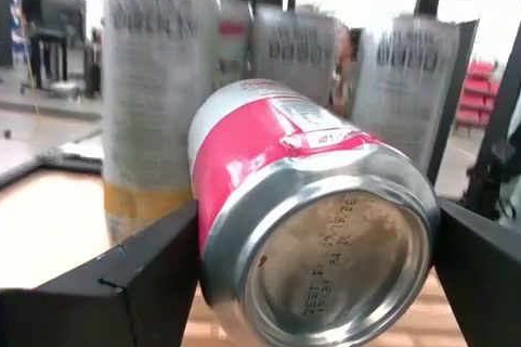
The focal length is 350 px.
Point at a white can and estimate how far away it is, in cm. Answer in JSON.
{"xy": [235, 8], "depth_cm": 21.7}
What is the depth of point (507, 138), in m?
0.76
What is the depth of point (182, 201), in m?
0.19
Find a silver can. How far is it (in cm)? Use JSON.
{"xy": [408, 49], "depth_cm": 18.9}
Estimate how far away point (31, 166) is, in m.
0.70
